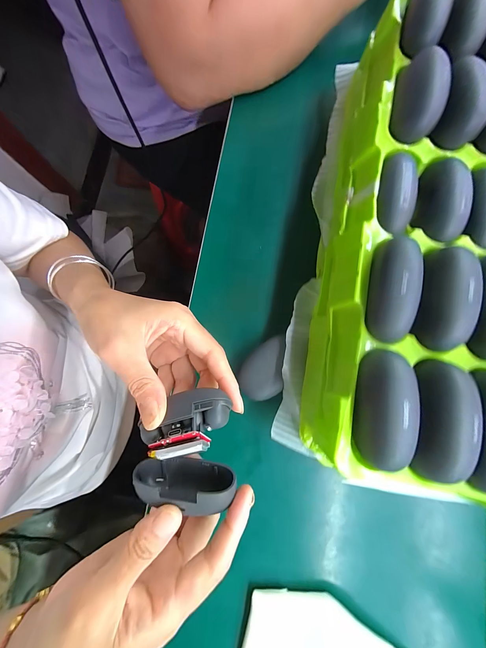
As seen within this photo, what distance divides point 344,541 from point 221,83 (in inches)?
18.52

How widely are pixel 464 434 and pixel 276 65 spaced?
0.38 meters

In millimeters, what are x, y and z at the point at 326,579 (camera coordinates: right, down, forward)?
(70, 216, 205)

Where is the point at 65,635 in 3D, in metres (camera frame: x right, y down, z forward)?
(-0.090, 0.158, 0.123)

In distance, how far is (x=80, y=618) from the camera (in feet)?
0.41

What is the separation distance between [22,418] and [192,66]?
382mm

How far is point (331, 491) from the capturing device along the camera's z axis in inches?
8.63

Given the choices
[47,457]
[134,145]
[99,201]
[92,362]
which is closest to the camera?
[47,457]

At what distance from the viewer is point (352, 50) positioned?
29.9cm

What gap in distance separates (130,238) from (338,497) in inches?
32.91

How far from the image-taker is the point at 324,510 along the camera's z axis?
0.22 meters

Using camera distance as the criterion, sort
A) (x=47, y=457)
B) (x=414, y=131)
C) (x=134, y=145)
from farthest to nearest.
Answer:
(x=134, y=145), (x=47, y=457), (x=414, y=131)

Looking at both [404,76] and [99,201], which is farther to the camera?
[99,201]

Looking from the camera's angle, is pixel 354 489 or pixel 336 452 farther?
pixel 354 489

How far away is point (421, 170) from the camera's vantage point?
180 millimetres

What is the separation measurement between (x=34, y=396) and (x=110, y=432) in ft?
0.47

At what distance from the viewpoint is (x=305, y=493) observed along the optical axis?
22.0 cm

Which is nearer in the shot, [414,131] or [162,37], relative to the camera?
[414,131]

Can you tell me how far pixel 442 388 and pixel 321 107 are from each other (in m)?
0.40

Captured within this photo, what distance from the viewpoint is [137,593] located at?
14.4 centimetres

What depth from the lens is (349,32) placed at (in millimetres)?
279

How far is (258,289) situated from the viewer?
0.26m

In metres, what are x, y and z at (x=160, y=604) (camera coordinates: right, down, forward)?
(-0.048, 0.161, 0.139)
